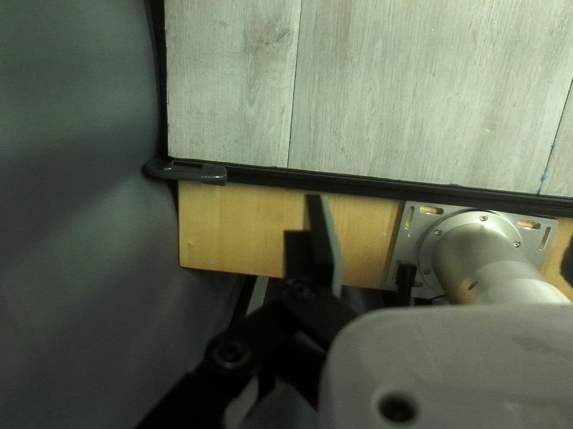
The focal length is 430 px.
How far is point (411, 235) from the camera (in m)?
0.552
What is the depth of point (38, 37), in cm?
33.2
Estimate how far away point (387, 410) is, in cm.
6.7
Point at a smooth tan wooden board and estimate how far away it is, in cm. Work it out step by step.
Pixel: (435, 78)
Endpoints: (296, 74), (566, 96)
Size in pixels = √((566 − 296)² + (96 − 74)²) = 271 px
Actual size ≈ 30.3 cm
Distance = focal length × actual size / size in pixels = 430 × 30.3 / 271 = 48.1 cm
